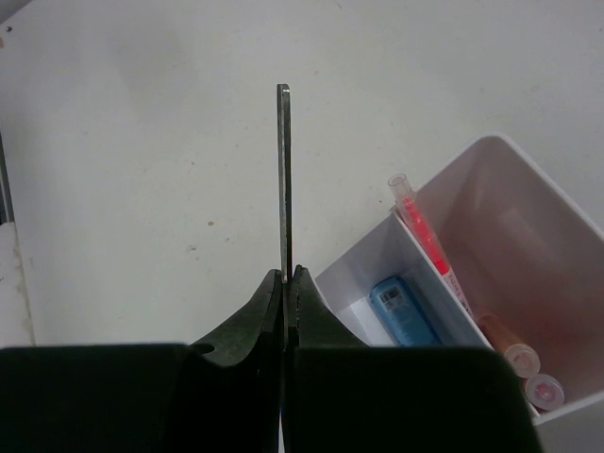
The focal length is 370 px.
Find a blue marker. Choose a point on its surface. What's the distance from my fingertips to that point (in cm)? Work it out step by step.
Where the fingertips would meet: pixel (290, 277), depth ~ 14.9 cm
Blue marker: pixel (394, 304), depth ~ 24.6 cm
Ahead = object depth - fingertip depth = 24.6 - 14.9 = 9.7 cm
Right of the fingertips ~ 6.5 cm
Down from the fingertips ~ 3.0 cm
Distance = sqrt(ahead**2 + right**2 + down**2) = sqrt(9.7**2 + 6.5**2 + 3.0**2) = 12.1 cm
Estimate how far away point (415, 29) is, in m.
0.334
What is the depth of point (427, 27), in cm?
33.1
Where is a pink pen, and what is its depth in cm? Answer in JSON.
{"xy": [413, 219], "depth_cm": 16.0}
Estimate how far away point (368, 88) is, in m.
0.328
